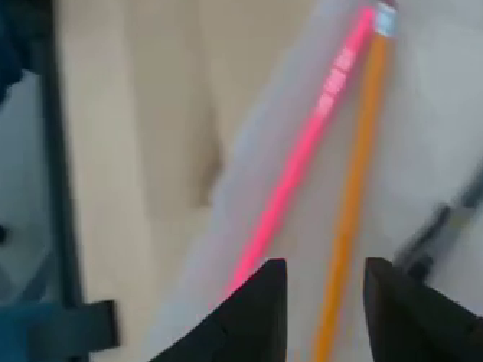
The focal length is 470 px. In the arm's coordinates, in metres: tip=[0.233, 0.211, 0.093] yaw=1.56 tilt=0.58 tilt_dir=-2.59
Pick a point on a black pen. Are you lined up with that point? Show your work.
Black pen: pixel (436, 238)
Spot straight below the gripper: (377, 264)
Offset right in the picture ≈ 0.025 m
Offset up in the picture ≈ 0.011 m
Picture right, in the arm's axes = (cos(yaw), sin(yaw)) = (cos(1.56), sin(1.56)) = (0.011, 1.000)
Picture up, in the arm's axes = (-sin(yaw), cos(yaw)) = (-1.000, 0.011)
Move = offset right * picture right + offset up * picture up = 0.025 * (0.011, 1.000) + 0.011 * (-1.000, 0.011) = (-0.011, 0.025) m
New position = tip + move = (0.233, 0.211) + (-0.011, 0.025) = (0.222, 0.236) m
Length of the move = sqrt((-0.011)^2 + 0.025^2) = 0.027 m
Lined up (within 0.02 m)? 0.027 >= 0.02, so no
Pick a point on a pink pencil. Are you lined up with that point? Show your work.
Pink pencil: pixel (310, 136)
Spot straight below the gripper: (377, 264)
Offset right in the picture ≈ -0.030 m
Offset up in the picture ≈ 0.059 m
Picture right, in the arm's axes = (cos(yaw), sin(yaw)) = (cos(1.56), sin(1.56)) = (0.011, 1.000)
Picture up, in the arm's axes = (-sin(yaw), cos(yaw)) = (-1.000, 0.011)
Move = offset right * picture right + offset up * picture up = -0.030 * (0.011, 1.000) + 0.059 * (-1.000, 0.011) = (-0.059, -0.029) m
New position = tip + move = (0.233, 0.211) + (-0.059, -0.029) = (0.174, 0.182) m
Length of the move = sqrt((-0.059)^2 + (-0.029)^2) = 0.066 m
Lined up (within 0.02 m)? 0.066 >= 0.02, so no
